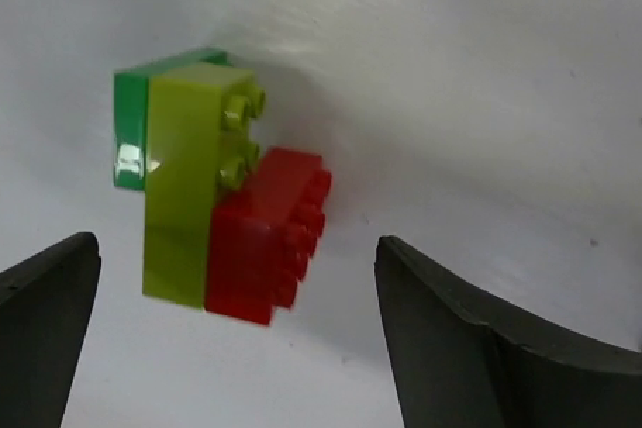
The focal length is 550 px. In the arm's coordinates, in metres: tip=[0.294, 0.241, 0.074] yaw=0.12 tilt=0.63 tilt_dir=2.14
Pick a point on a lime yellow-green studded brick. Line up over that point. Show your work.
Lime yellow-green studded brick: pixel (202, 151)
Going straight down, the gripper lands at: (234, 247)
Offset right in the picture ≈ -0.007 m
Offset up in the picture ≈ 0.027 m
Picture right, in the arm's axes = (cos(yaw), sin(yaw)) = (cos(0.12), sin(0.12)) = (0.993, 0.120)
Picture up, in the arm's axes = (-sin(yaw), cos(yaw)) = (-0.120, 0.993)
Move = offset right × picture right + offset up × picture up = -0.007 × (0.993, 0.120) + 0.027 × (-0.120, 0.993) = (-0.010, 0.026) m
New position = tip + move = (0.294, 0.241) + (-0.010, 0.026) = (0.284, 0.267) m
Distance to move = √((-0.010)² + 0.026²) = 0.028 m
Already lined up (within 0.02 m)? 0.028 ≥ 0.02, so no
